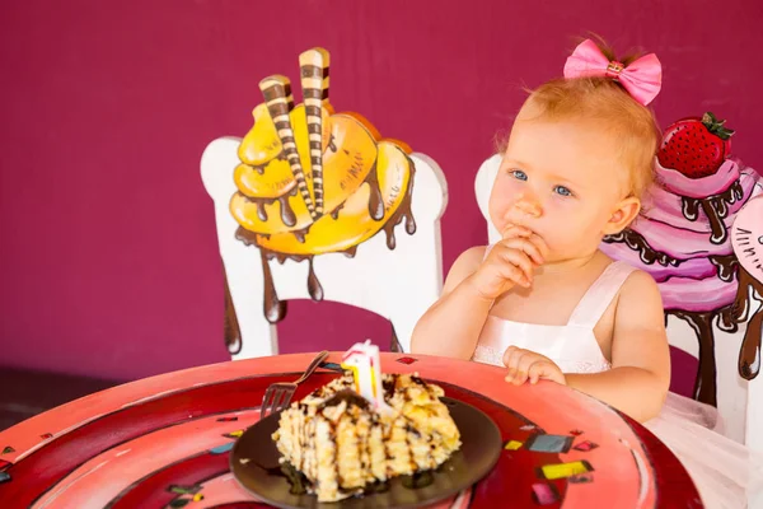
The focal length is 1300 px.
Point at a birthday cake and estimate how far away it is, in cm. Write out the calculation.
Position in the image: (365, 435)
Opposite edges: (279, 451), (452, 420)
Size in pixels = sqrt((452 - 279)**2 + (451 - 420)**2) = 176 px
True size ~ 12.4 cm
Depth = focal length * true size / size in pixels = 1300 * 12.4 / 176 = 91.6 cm
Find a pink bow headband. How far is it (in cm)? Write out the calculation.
Position in the image: (625, 75)
Opposite edges: (567, 57), (661, 84)
Size in pixels = sqrt((661 - 567)**2 + (84 - 57)**2) = 98 px
True size ~ 9.8 cm
Depth = focal length * true size / size in pixels = 1300 * 9.8 / 98 = 130.0 cm
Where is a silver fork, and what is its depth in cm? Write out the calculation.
Position in the image: (286, 390)
Opposite edges: (260, 414), (327, 351)
Size in pixels = sqrt((327 - 260)**2 + (414 - 351)**2) = 92 px
True size ~ 7.4 cm
Depth = focal length * true size / size in pixels = 1300 * 7.4 / 92 = 104.6 cm
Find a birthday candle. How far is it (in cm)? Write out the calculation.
Position in the image: (366, 373)
Opposite edges: (356, 342), (380, 411)
Size in pixels = sqrt((380 - 356)**2 + (411 - 342)**2) = 73 px
True size ~ 5.3 cm
Depth = focal length * true size / size in pixels = 1300 * 5.3 / 73 = 94.4 cm
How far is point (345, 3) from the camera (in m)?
1.767
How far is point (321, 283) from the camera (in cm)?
158.8
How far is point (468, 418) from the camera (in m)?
0.980
